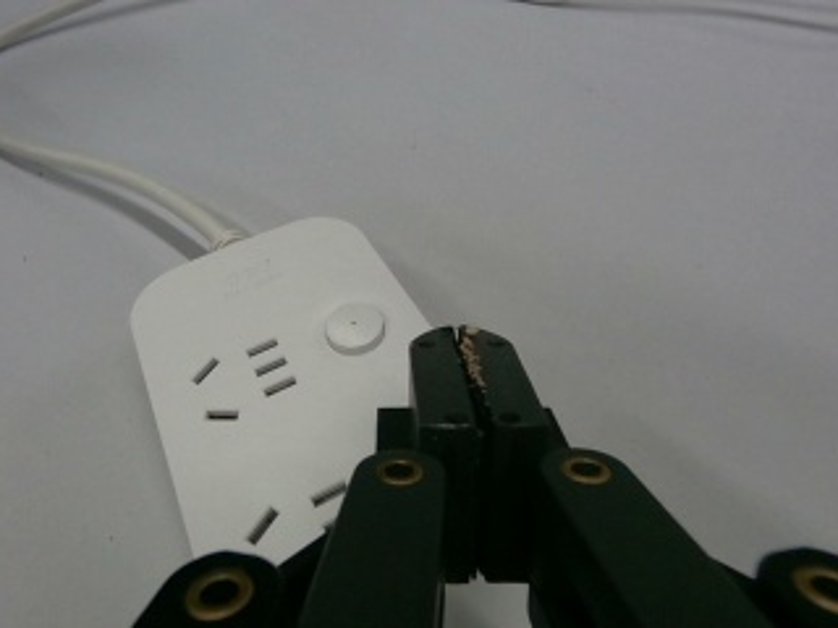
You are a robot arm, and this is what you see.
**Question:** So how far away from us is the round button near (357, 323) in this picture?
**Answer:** Maybe 0.140 m.

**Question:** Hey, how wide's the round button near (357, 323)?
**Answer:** Approximately 0.014 m.

